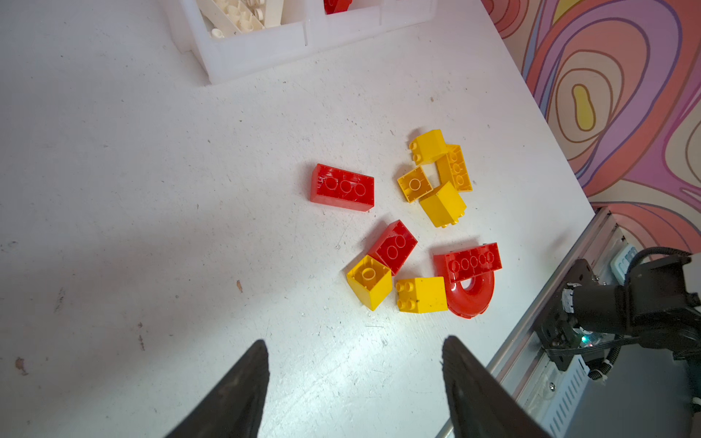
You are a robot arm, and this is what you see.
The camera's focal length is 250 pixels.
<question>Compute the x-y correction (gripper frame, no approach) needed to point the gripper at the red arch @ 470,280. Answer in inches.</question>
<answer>6.1 in right / 4.9 in down</answer>
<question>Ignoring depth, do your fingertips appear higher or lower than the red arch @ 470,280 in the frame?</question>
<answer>lower</answer>
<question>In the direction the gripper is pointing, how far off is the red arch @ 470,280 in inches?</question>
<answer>7.3 in</answer>
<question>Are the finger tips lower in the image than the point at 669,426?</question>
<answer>no</answer>
